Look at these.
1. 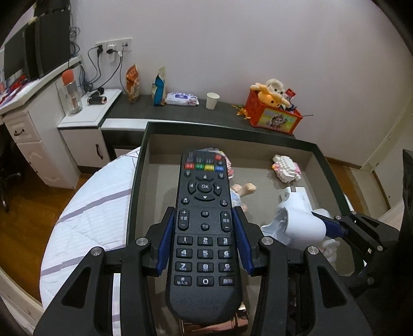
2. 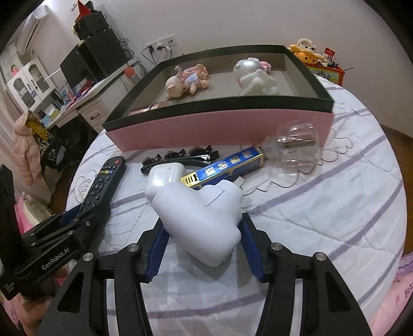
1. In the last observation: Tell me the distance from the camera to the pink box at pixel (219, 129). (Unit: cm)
15.7
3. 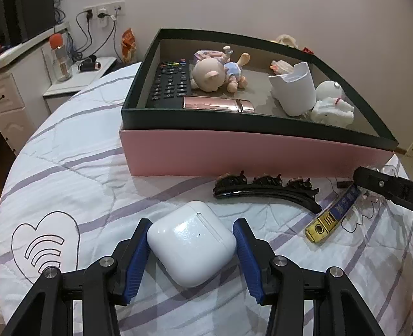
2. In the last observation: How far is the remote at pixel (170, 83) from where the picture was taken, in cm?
19.5
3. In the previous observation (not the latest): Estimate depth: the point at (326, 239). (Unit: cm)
9.2
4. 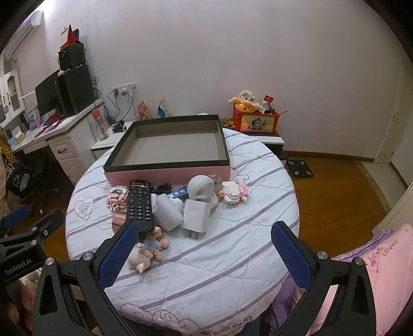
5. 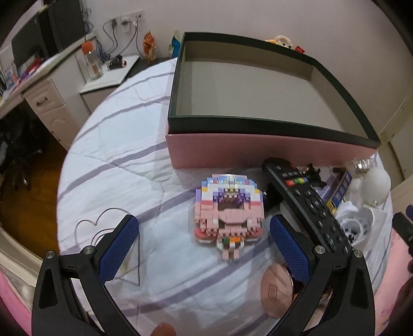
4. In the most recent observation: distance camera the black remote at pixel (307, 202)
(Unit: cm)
9.3
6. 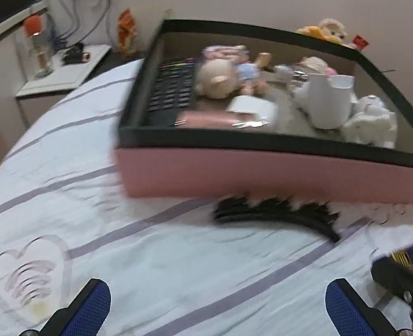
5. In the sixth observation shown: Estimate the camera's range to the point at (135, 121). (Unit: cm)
18.4
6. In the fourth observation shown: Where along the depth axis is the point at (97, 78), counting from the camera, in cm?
96.0
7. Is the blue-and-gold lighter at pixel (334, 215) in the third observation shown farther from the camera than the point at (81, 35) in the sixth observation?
Nope.
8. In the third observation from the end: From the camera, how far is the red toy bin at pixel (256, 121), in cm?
106.2
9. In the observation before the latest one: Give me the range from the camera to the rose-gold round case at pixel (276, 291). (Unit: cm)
7.5
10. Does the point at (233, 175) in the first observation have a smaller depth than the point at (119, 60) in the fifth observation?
Yep.
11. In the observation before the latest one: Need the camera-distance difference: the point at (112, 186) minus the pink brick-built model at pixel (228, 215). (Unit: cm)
2.4
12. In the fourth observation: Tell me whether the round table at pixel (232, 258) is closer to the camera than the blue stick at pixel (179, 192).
Yep.
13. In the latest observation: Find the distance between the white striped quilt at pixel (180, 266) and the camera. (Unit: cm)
14.5
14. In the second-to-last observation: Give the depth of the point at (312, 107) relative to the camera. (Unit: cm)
20.4
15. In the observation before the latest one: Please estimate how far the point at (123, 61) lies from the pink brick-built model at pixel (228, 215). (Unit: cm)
104.5
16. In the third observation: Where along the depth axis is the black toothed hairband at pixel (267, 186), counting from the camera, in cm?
14.4
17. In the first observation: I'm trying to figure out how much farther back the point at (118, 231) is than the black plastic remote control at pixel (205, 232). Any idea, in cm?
4.8
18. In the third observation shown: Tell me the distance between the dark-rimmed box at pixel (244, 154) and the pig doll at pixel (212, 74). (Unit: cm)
10.9
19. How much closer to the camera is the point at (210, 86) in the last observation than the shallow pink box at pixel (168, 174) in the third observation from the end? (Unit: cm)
8.6
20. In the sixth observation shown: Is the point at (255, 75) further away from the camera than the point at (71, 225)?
Yep.
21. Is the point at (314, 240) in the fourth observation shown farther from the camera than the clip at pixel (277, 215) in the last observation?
Yep.
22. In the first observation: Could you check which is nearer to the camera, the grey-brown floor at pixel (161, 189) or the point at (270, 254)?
point at (270, 254)
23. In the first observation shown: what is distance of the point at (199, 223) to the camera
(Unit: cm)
10.3
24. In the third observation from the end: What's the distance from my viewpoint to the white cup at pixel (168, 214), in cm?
24.5
